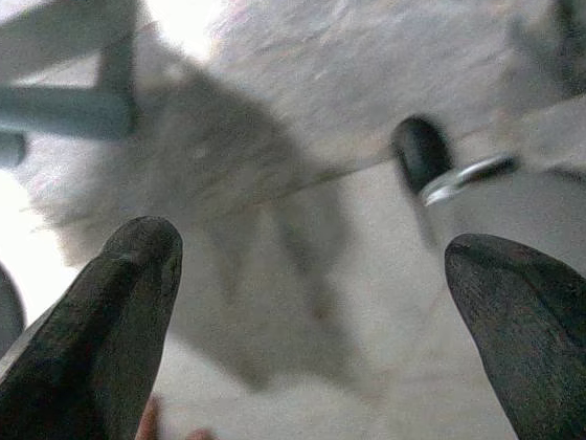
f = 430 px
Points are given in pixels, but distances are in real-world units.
**Question:** How far from the point at (391,172) is the point at (561,430)? A rough figure will do.
**Answer:** Around 528 mm.

**Question:** Report the depth value at the point at (391,172). A rough figure will do.
**Answer:** Close to 575 mm.

**Question:** I want to know how far the point at (379,351) is from the point at (579,326). A rough figure will do.
**Answer:** I get 613 mm.

**Question:** Determine the distance from the point at (307,179) to the point at (219,13). A rough figure will do.
**Answer:** About 256 mm, straight-line.

**Question:** Is it the point at (579,326) or the point at (307,179) that's farther from the camera?
**Answer:** The point at (307,179) is more distant.

**Question:** Along the viewing direction, how far away is the point at (379,351)? A rough figure will do.
**Answer:** Roughly 641 mm.

**Question:** Give me the depth of the point at (219,13). A rough figure will do.
**Answer:** I'd estimate 576 mm.

